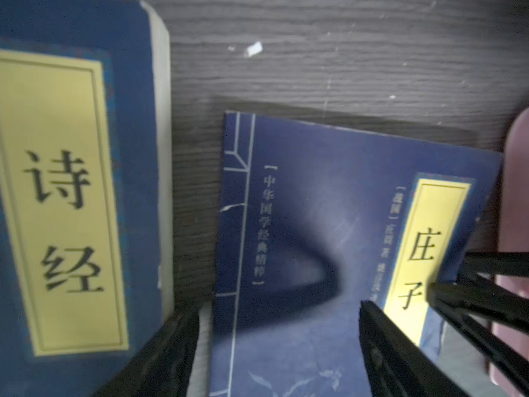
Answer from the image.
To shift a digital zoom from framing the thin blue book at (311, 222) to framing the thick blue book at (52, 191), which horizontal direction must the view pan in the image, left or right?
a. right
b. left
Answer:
b
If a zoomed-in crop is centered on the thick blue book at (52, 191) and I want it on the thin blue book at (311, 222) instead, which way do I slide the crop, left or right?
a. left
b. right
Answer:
b
